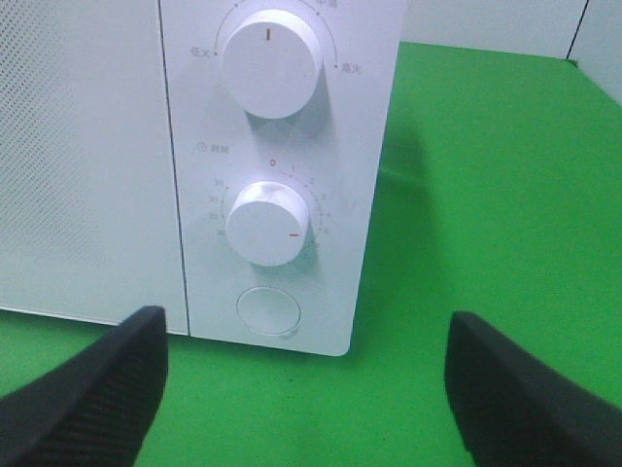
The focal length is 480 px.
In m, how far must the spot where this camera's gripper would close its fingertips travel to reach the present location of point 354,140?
0.108

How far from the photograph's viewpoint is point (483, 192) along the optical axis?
48.5 cm

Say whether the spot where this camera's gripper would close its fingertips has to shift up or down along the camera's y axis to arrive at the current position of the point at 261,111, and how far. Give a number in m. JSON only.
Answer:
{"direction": "up", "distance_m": 0.071}

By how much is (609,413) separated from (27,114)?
231 mm

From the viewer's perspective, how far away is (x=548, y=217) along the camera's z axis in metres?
0.456

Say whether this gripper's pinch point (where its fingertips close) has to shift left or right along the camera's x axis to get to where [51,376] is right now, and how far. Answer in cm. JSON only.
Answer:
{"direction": "left", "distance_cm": 4.4}

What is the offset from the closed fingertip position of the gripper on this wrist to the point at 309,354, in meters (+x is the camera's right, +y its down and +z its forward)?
(-0.001, 0.053, 0.174)

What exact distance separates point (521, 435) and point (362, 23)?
146mm

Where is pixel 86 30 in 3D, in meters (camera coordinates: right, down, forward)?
(-0.088, -0.073, 0.193)

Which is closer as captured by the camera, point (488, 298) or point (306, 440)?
point (306, 440)

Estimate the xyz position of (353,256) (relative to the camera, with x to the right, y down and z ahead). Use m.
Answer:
(0.021, 0.020, 0.240)

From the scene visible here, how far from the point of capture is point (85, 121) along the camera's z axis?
0.214 meters

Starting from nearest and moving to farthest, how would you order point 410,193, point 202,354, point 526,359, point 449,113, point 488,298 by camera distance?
point 526,359 → point 202,354 → point 488,298 → point 410,193 → point 449,113

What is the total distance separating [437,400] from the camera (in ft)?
0.905

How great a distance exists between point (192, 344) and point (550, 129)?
0.531 m

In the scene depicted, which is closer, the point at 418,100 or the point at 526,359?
the point at 526,359

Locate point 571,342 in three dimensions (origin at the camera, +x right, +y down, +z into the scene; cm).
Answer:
(17.2, 8.4, 32.4)

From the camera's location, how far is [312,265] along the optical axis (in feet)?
0.798

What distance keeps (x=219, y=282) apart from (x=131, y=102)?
0.099 metres

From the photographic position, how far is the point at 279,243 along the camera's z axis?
0.721 feet

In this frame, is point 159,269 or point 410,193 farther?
point 410,193

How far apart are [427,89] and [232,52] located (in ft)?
1.911

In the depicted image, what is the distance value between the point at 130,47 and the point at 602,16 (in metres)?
0.809

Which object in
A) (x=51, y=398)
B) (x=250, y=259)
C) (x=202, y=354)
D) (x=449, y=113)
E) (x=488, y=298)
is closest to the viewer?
(x=51, y=398)

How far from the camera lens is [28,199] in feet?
0.781

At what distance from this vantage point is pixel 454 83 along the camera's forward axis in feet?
2.427

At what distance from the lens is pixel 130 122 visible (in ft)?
0.695
